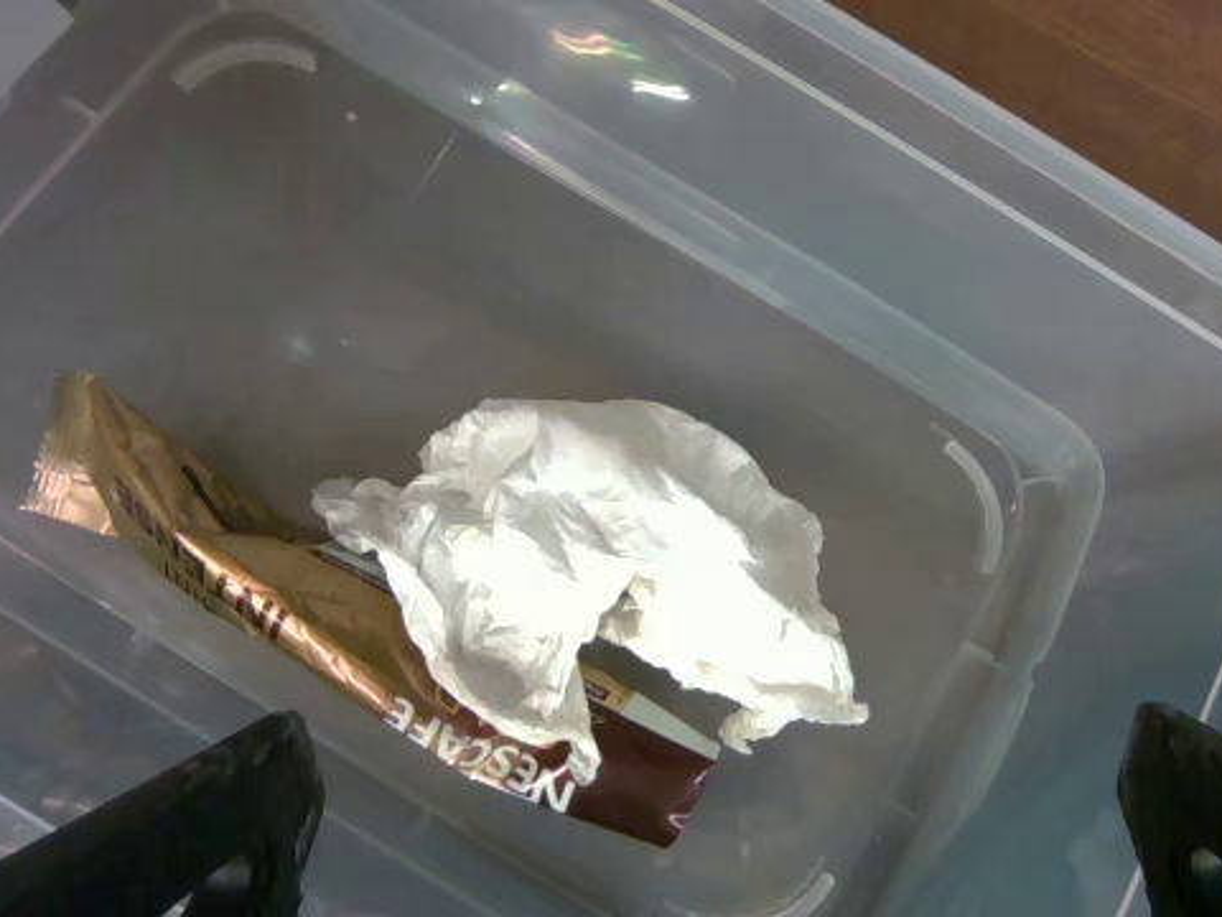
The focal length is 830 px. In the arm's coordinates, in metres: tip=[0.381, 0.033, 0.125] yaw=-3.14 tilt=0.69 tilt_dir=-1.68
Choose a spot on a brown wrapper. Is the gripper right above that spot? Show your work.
Brown wrapper: pixel (123, 482)
Going straight down, the gripper lands at: (682, 700)
Offset right in the image: about -0.129 m
Offset up in the image: about 0.047 m
Image right, in the arm's axes = (cos(yaw), sin(yaw)) = (cos(-3.14), sin(-3.14)) = (-1.000, -0.002)
Image up, in the arm's axes = (-sin(yaw), cos(yaw)) = (0.002, -1.000)
Move = offset right * image right + offset up * image up = -0.129 * (-1.000, -0.002) + 0.047 * (0.002, -1.000) = (0.129, -0.047) m
Target = tip + move = (0.381, 0.033) + (0.129, -0.047) = (0.510, -0.014) m
Length of the move = sqrt(0.129^2 + (-0.047)^2) = 0.137 m
Lined up (within 0.02 m)? 0.137 >= 0.02, so no
